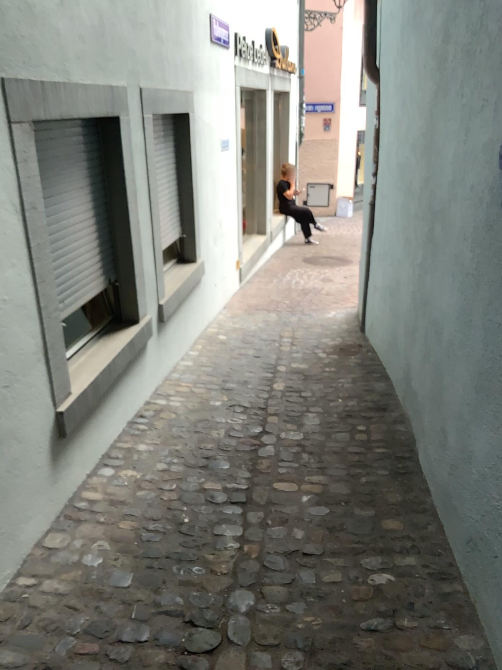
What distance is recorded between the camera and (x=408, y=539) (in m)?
2.32

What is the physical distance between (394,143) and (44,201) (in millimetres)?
2330

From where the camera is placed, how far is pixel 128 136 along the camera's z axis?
3170 mm

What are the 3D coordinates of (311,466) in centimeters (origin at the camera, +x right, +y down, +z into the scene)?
(31, 71, 288)

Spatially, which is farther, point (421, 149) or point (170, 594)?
point (421, 149)

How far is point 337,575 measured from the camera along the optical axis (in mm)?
2137

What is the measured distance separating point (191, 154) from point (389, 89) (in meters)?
1.57

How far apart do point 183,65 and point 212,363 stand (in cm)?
220

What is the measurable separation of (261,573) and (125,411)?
1.45 metres

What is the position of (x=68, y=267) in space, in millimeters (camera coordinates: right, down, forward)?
(-861, -287, 2654)

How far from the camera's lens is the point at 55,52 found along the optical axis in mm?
2275

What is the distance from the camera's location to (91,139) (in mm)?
2906

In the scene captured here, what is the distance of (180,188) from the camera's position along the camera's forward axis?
4.43m

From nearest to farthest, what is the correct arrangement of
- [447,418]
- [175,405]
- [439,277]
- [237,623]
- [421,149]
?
[237,623]
[447,418]
[439,277]
[421,149]
[175,405]

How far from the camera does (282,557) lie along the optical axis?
88.2 inches

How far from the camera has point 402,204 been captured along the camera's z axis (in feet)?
11.4

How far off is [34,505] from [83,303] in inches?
51.9

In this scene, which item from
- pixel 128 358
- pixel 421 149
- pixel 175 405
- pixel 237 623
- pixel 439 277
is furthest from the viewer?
pixel 175 405

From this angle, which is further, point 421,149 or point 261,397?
point 261,397

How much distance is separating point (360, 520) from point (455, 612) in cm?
56

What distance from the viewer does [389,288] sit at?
399 centimetres

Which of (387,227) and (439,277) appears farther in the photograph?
(387,227)

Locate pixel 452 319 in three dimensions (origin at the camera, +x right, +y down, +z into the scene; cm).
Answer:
(87, -4, 242)
